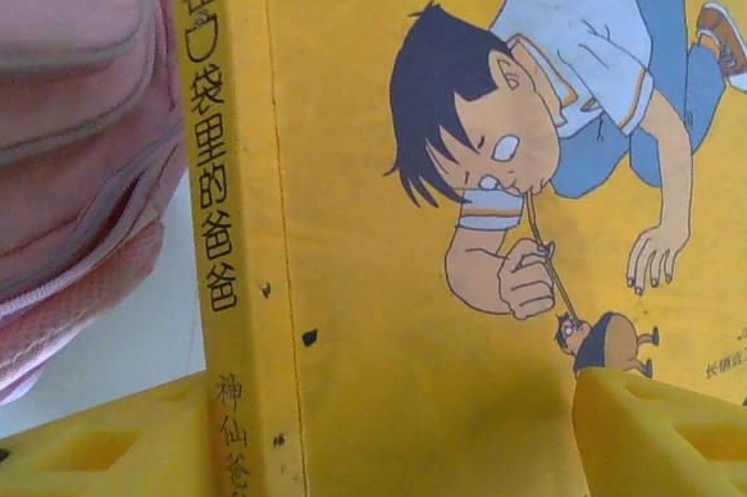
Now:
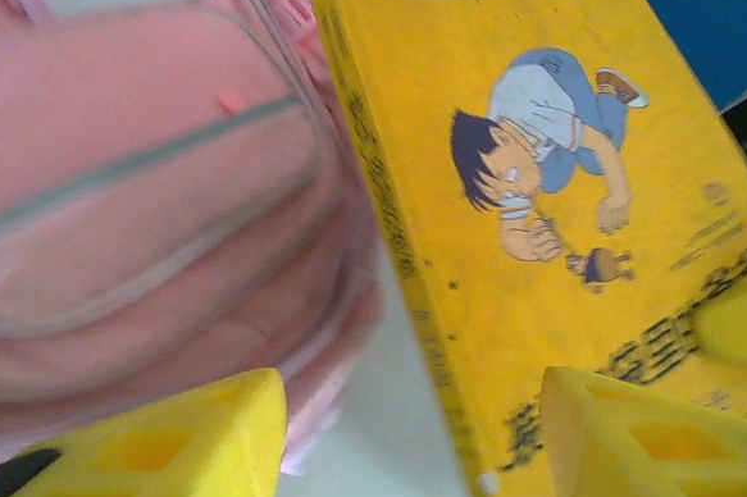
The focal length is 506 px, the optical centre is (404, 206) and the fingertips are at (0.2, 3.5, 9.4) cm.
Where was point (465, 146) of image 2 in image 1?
[428, 77]
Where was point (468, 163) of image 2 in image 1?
[423, 109]
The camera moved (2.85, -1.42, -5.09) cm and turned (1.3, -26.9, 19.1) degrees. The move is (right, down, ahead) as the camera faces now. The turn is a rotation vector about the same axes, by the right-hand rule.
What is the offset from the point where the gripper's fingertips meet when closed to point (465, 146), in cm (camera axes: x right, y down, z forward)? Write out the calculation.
In image 1: (428, 77)
Lens distortion: small
Corrected for the turn = (428, 77) rotated by (-1.3, 26.9, -19.1) degrees = (634, 31)
Disparity in x = 634 - 465 = 169 px
Pixels from centre = 634 - 404 = 230 px
Depth = (focal length * move right - pixels from centre * move ahead) / disparity = (506 * 2.85 - 230 * (-5.09)) / 169 = (1442.1 - (-1170.7)) / 169 = 2612.8 / 169 = 15.5 cm
Right of the camera = (x - centre x) * depth / focal length = (465 - 404) * 15.5 / 506 = 1.9 cm
Down from the camera = (y - centre y) * depth / focal length = (146 - 206) * 15.5 / 506 = -1.8 cm
From the fingertips = (right, down, depth) - fingertips = (1.9, -1.8, 15.5) - (0.2, 3.5, 9.4) = (1.7, -5.3, 6.1) cm
Would the fingertips close on that exact spot? no
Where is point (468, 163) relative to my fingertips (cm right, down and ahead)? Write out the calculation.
In image 1: (423, 109)
Lens distortion: small
Corrected for the turn = (423, 109) rotated by (-1.3, 26.9, -19.1) degrees = (641, 66)
Disparity in x = 641 - 468 = 173 px
Pixels from centre = 641 - 404 = 237 px
Depth = (focal length * move right - pixels from centre * move ahead) / disparity = (506 * 2.85 - 237 * (-5.09)) / 173 = (1442.1 - (-1206.33)) / 173 = 2648.43 / 173 = 15.3 cm
Right of the camera = (x - centre x) * depth / focal length = (468 - 404) * 15.3 / 506 = 1.9 cm
Down from the camera = (y - centre y) * depth / focal length = (163 - 206) * 15.3 / 506 = -1.3 cm
From the fingertips = (right, down, depth) - fingertips = (1.9, -1.3, 15.3) - (0.2, 3.5, 9.4) = (1.7, -4.8, 5.9) cm
Would the fingertips close on that exact spot? no
